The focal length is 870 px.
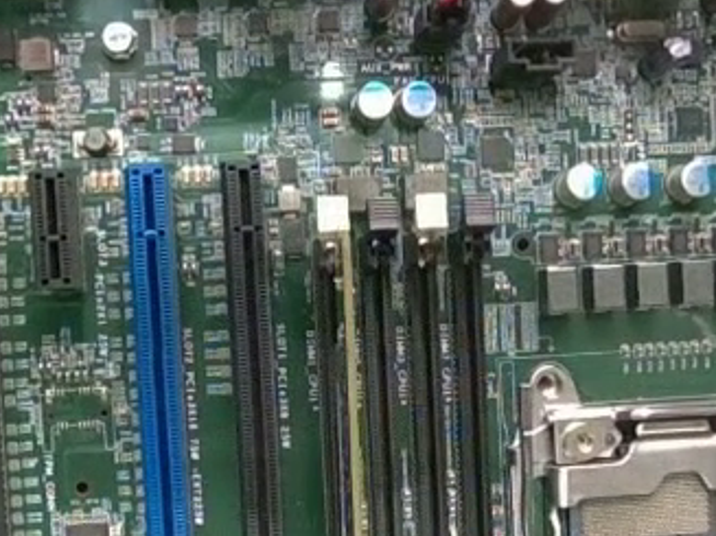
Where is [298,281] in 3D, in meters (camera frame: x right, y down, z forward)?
(-0.013, 0.003, 0.195)

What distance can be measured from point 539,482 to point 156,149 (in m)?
0.115

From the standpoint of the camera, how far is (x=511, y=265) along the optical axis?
20.1 centimetres

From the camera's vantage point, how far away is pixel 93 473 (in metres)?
0.188

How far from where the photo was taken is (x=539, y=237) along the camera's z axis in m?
0.202

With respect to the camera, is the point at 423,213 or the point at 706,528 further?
the point at 706,528

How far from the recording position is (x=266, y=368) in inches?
7.44

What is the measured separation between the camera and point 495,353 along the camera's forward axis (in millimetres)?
199

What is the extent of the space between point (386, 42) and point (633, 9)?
0.058 meters

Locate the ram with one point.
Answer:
(353, 447)

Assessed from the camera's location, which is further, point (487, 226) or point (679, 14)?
point (679, 14)

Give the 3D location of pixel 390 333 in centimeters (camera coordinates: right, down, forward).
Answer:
(0.7, 1.5, 19.5)

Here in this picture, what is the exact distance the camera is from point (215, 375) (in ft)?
0.629

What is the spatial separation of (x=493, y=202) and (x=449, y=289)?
25 millimetres

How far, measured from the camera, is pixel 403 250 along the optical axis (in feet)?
0.638

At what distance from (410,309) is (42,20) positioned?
0.343 ft

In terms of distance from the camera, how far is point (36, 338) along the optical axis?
188 millimetres
